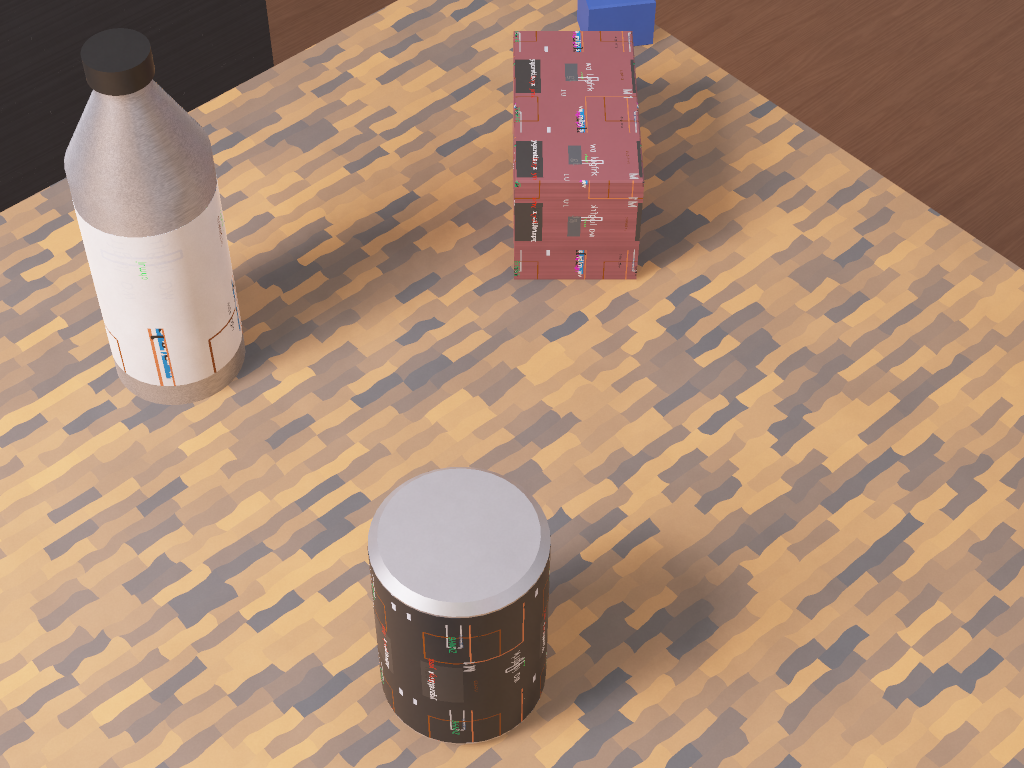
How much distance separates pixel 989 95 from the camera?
2.00 meters

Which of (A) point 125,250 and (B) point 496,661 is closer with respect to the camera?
(B) point 496,661

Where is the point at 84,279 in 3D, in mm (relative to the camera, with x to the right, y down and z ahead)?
(-231, -57, 946)

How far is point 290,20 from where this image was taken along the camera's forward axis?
2084 millimetres

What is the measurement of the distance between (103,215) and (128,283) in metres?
0.04

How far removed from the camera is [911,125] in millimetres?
1968

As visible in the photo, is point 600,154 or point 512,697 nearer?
point 512,697

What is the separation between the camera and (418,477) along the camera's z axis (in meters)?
0.72

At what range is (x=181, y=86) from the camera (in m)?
1.50

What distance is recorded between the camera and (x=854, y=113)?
198.0 cm

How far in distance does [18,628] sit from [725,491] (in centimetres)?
34.0

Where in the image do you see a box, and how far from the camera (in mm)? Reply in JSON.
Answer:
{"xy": [576, 156], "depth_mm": 904}

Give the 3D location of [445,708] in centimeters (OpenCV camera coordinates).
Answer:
(-2.8, 13.7, 73.9)

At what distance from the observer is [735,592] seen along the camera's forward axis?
81.8 centimetres

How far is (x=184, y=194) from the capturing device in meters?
0.79

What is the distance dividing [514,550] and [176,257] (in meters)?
0.23

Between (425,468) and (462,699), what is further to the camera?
(425,468)

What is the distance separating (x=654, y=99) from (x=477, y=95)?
106 mm
